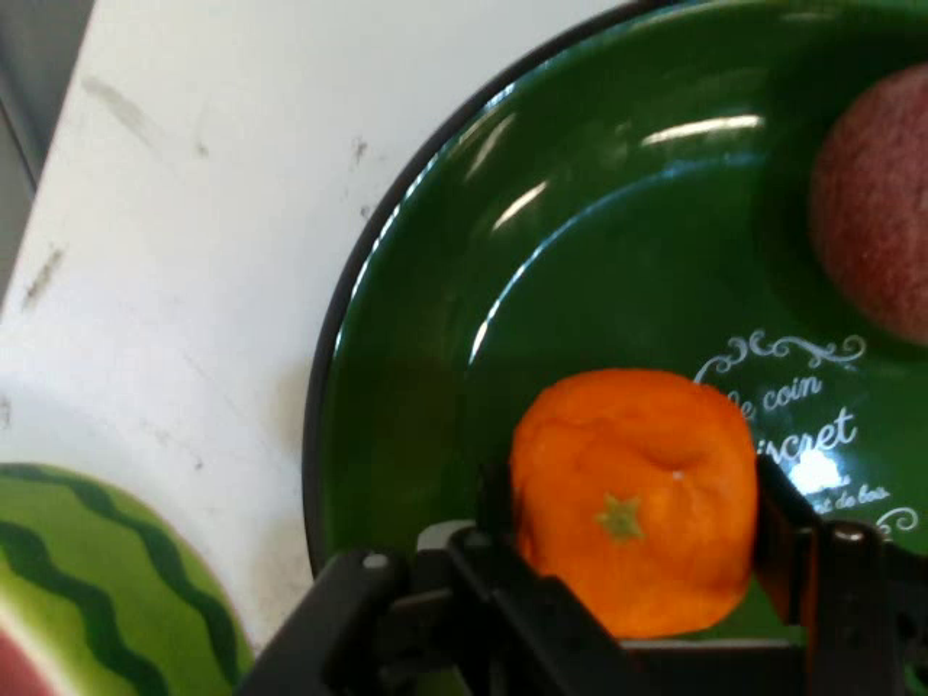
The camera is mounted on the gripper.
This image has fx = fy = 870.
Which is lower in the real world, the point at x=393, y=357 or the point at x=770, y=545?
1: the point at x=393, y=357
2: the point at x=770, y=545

1

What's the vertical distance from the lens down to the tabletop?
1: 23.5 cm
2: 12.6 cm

1

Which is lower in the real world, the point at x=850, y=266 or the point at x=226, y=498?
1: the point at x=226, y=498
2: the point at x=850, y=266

1

